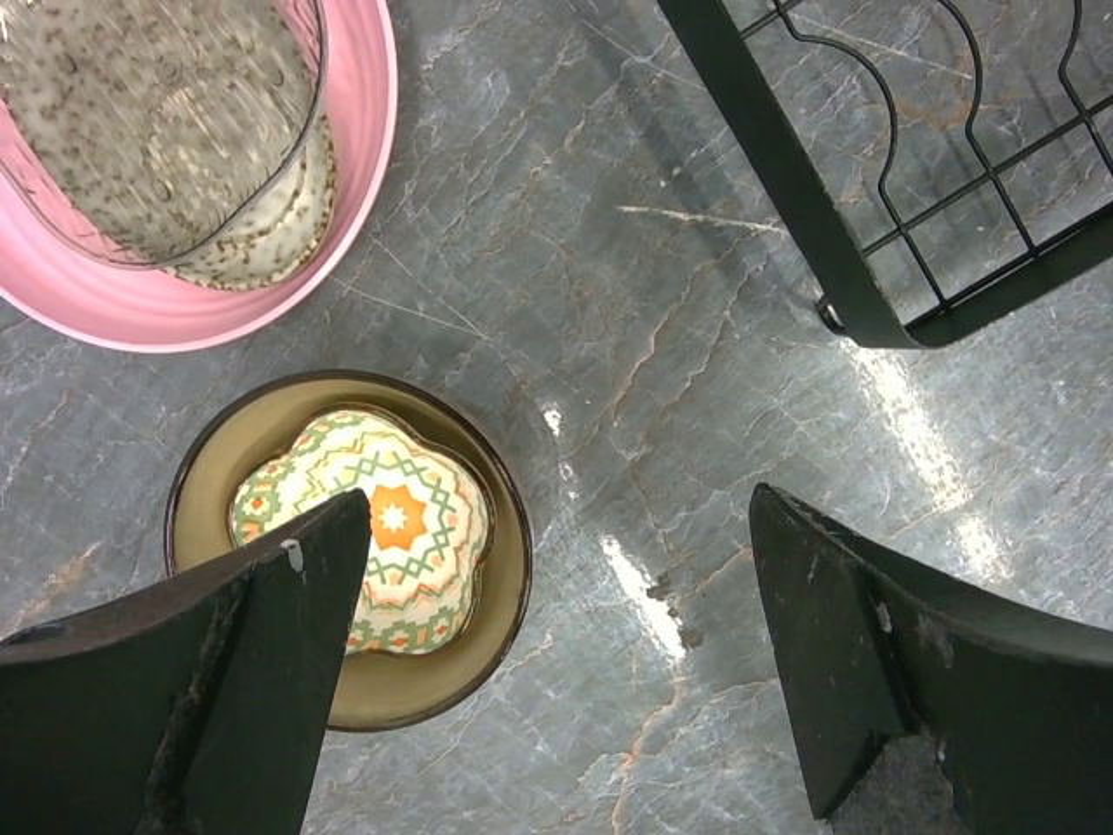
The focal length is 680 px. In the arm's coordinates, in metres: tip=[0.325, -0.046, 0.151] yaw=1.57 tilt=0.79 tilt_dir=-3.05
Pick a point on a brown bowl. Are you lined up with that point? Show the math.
Brown bowl: at (385, 691)
Going straight down, the gripper lands at: (595, 433)
Error right in the picture ≈ -0.074 m
Error up in the picture ≈ -0.089 m
Picture right, in the arm's axes = (cos(yaw), sin(yaw)) = (cos(1.57), sin(1.57)) = (0.001, 1.000)
Picture up, in the arm's axes = (-sin(yaw), cos(yaw)) = (-1.000, 0.001)
Move = error right × picture right + error up × picture up = -0.074 × (0.001, 1.000) + (-0.089) × (-1.000, 0.001) = (0.089, -0.074) m
Target = tip + move = (0.325, -0.046) + (0.089, -0.074) = (0.414, -0.120) m
Distance to move = √(0.089² + (-0.074)²) = 0.116 m
Lined up (within 0.02 m)? 0.116 ≥ 0.02, so no
